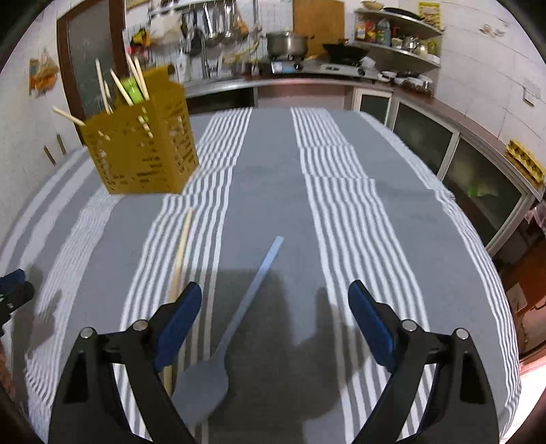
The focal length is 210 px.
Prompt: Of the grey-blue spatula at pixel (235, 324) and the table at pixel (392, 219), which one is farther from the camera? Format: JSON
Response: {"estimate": "table"}

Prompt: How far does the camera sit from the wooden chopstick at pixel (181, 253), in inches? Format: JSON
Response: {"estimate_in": 7.1}

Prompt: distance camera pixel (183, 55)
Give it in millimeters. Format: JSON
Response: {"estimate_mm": 947}

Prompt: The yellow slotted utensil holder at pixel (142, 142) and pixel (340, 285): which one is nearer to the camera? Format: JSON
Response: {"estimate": "pixel (340, 285)"}

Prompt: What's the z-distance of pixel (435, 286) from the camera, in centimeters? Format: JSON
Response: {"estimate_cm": 14.0}

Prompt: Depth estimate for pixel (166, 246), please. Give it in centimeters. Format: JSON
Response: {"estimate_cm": 18.7}

